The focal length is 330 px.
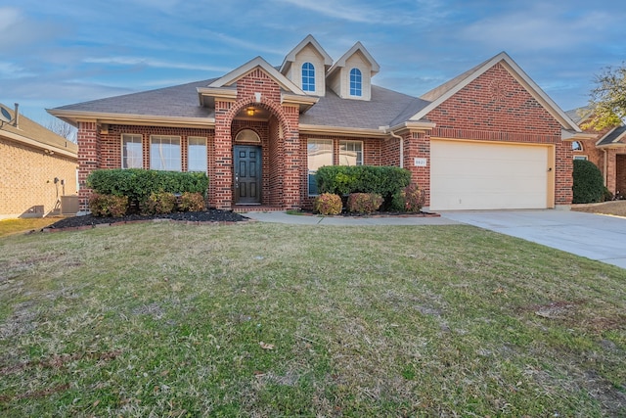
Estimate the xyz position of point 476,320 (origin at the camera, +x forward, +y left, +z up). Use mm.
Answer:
(2713, -1327, -903)

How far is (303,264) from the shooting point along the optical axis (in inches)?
165

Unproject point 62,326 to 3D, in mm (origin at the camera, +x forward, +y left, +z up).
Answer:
(2516, 1884, -881)

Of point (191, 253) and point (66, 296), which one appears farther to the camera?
point (191, 253)

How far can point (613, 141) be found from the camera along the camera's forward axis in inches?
698

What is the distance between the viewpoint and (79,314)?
271 cm

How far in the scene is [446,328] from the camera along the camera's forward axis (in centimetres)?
256

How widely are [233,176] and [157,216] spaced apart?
430 centimetres

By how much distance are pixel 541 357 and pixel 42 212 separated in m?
19.5

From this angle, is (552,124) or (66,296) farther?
(552,124)

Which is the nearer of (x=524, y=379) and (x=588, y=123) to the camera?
(x=524, y=379)

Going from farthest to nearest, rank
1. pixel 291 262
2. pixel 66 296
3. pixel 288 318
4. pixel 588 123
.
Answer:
pixel 588 123
pixel 291 262
pixel 66 296
pixel 288 318

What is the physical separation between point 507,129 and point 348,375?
12224 mm

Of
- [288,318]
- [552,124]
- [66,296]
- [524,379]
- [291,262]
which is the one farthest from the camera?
[552,124]

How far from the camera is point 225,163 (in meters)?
10.1

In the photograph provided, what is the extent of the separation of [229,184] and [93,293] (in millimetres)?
7204

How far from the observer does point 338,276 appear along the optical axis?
12.3ft

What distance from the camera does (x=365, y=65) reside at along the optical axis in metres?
14.6

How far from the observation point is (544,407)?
1.72 meters

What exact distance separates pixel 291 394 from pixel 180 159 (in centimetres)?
1096

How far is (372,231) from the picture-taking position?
6828 millimetres

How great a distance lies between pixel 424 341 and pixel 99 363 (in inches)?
82.6

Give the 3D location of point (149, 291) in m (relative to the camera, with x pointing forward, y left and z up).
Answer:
(3.26, 1.59, -0.80)
